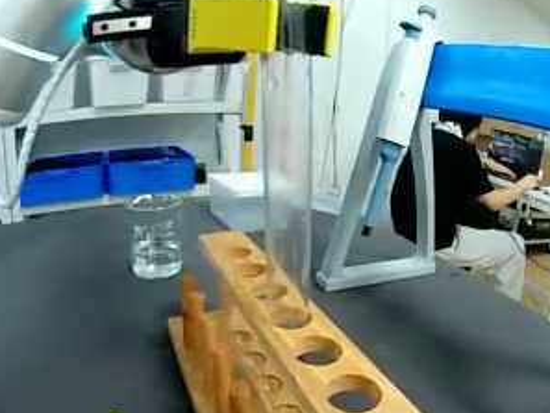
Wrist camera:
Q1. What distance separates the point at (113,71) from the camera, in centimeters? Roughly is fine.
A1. 155cm.

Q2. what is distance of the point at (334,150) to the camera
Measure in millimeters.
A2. 2733mm.

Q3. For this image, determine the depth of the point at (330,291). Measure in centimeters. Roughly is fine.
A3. 40cm.

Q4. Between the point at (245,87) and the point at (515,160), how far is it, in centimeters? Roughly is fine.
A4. 148cm.

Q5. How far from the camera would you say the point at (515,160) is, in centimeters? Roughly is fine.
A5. 188cm.

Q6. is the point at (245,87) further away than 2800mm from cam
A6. Nope.

